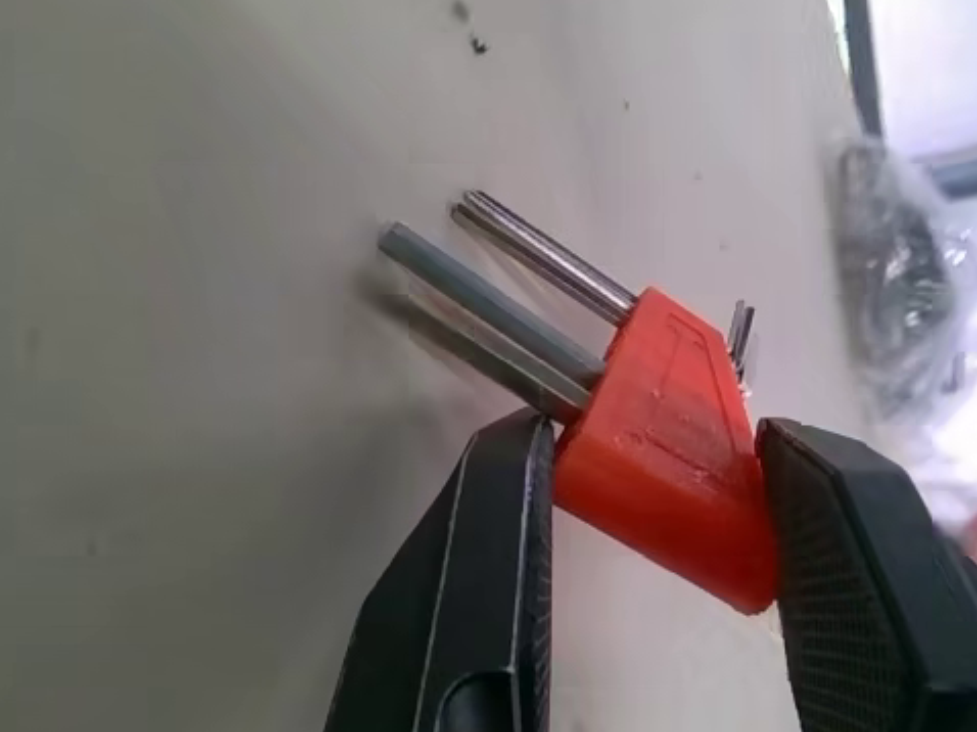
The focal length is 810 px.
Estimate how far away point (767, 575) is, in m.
0.088
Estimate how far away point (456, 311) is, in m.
0.106
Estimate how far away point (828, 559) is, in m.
0.074
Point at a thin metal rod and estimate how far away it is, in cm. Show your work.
Pixel: (401, 244)
Edges: (382, 232), (598, 379)
Span in pixels = √((598 - 382)² + (379 - 232)²) = 261 px
Actual span ≈ 3.3 cm
Distance = focal length · actual span / span in pixels = 810 · 3.3 / 261 = 10.2 cm
